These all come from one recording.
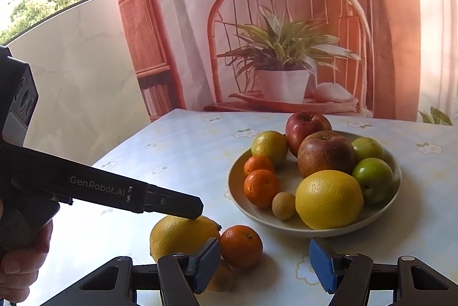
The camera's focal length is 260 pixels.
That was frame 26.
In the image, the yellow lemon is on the right.
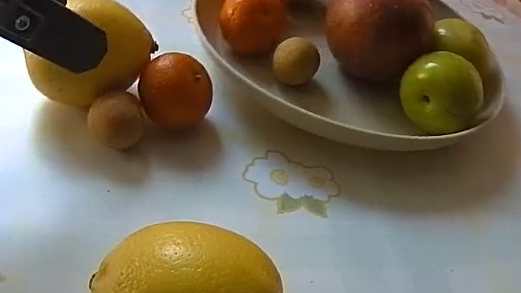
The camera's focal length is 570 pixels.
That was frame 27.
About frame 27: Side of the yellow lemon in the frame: left.
